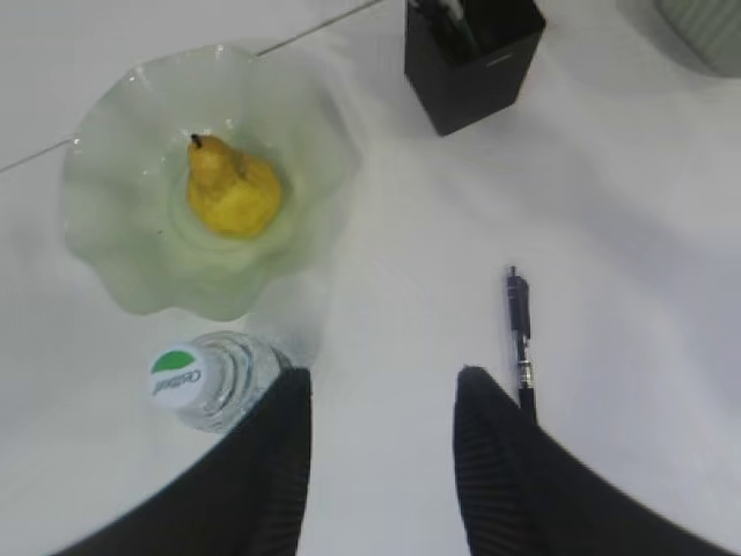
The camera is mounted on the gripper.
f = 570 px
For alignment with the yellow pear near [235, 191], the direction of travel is left.
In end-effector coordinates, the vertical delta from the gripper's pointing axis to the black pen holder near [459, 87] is 40 millimeters up.
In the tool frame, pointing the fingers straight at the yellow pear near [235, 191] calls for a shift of 103 millimeters left and 31 millimeters down.
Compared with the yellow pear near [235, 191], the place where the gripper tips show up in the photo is lower.
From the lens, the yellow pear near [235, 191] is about 417 millimeters away.
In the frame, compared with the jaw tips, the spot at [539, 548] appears lower.
